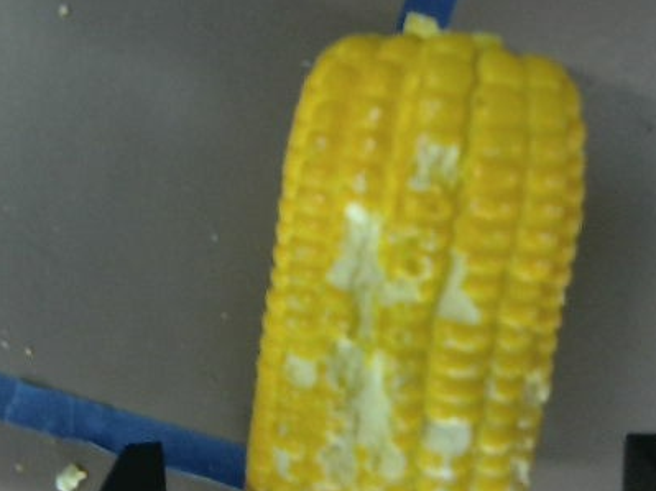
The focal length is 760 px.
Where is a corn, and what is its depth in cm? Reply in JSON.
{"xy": [418, 329], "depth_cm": 11.3}
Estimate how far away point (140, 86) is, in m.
0.157
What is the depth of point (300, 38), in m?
0.156
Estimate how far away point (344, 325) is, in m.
0.117
